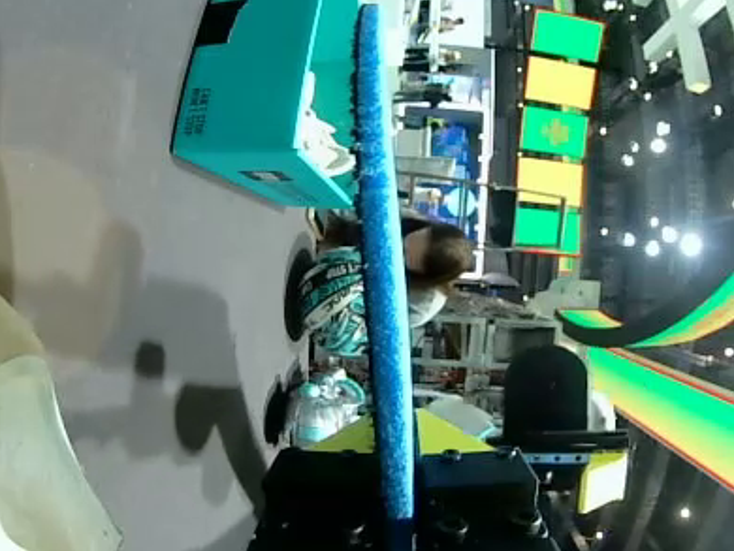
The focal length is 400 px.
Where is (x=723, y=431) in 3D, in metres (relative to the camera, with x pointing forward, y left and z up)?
(2.819, -3.860, -1.808)

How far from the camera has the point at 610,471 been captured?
0.212m

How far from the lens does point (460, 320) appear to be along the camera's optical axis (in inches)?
89.50

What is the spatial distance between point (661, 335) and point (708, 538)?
9.629ft

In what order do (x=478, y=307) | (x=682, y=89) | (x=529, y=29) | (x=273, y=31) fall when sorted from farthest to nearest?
(x=529, y=29), (x=682, y=89), (x=478, y=307), (x=273, y=31)

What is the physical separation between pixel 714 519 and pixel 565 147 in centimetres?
673.5

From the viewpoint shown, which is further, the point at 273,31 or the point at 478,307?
the point at 478,307

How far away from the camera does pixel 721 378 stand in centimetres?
350.2

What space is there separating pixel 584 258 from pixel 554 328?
5.401 m

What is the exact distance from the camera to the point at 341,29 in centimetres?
57.1

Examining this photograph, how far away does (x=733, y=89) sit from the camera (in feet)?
10.099

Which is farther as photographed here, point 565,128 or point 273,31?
point 565,128

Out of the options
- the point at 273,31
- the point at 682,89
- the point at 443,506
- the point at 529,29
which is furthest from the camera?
the point at 529,29

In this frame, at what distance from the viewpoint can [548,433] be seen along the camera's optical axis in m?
0.244

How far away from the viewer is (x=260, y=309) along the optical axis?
66.0 cm

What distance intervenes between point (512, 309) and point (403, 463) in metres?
2.537

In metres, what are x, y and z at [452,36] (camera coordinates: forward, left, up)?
(6.002, -1.387, 4.220)

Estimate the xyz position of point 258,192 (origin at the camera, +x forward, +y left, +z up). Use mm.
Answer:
(576, 164, 122)

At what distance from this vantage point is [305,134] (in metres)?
0.487

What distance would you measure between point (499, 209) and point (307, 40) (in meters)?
2.274

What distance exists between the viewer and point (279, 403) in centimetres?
77.3

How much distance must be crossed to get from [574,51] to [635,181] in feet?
8.801

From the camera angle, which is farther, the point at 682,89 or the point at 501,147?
the point at 501,147
